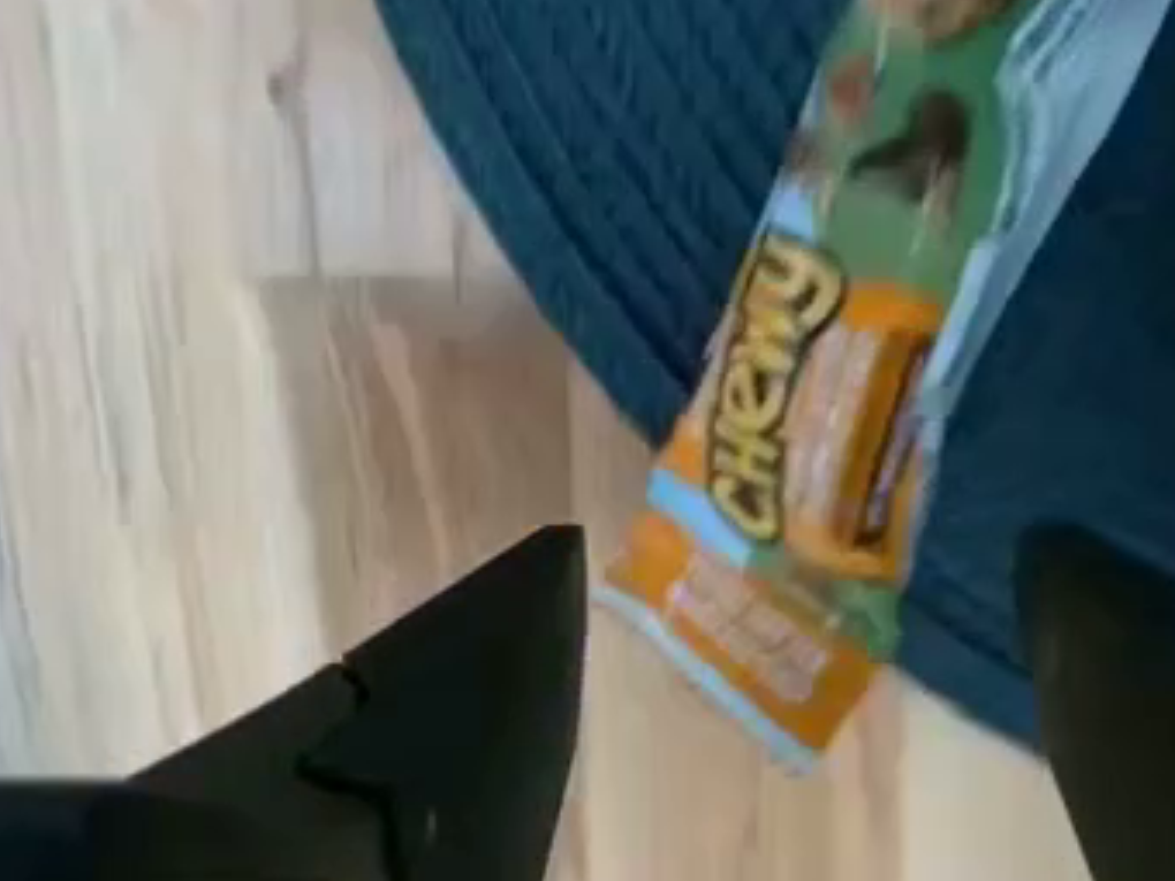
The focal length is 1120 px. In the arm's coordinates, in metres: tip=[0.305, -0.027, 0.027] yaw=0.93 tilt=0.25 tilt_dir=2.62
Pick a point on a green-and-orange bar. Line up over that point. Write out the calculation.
Green-and-orange bar: pixel (858, 354)
Where the gripper would land: (806, 548)
Error right in the image: about 0.005 m
Error up in the image: about 0.021 m
Image right, in the arm's axes = (cos(yaw), sin(yaw)) = (cos(0.93), sin(0.93)) = (0.598, 0.802)
Image up, in the arm's axes = (-sin(yaw), cos(yaw)) = (-0.802, 0.598)
Move = error right * image right + error up * image up = 0.005 * (0.598, 0.802) + 0.021 * (-0.802, 0.598) = (-0.014, 0.017) m
Target = tip + move = (0.305, -0.027) + (-0.014, 0.017) = (0.291, -0.010) m
Distance to move = sqrt((-0.014)^2 + 0.017^2) = 0.022 m
Lined up before moving (within 0.02 m)? 0.022 >= 0.02, so no
